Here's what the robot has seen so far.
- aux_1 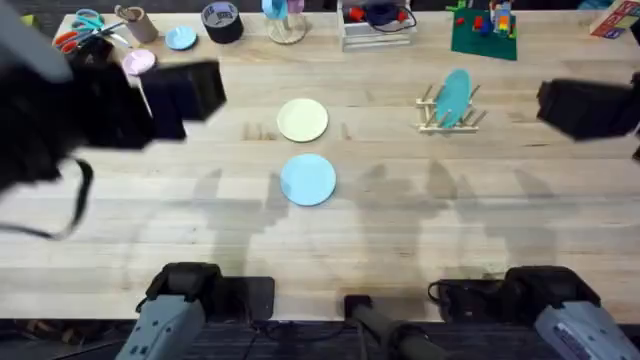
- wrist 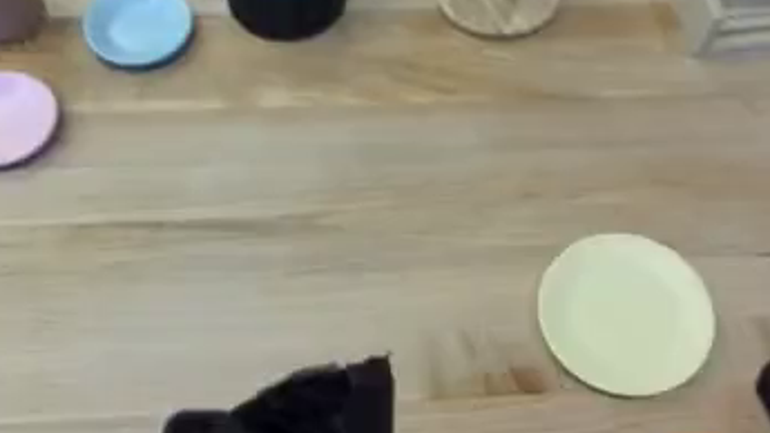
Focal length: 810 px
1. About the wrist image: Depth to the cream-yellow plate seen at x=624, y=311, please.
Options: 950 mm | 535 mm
535 mm
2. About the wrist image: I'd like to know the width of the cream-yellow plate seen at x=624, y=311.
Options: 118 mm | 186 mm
118 mm
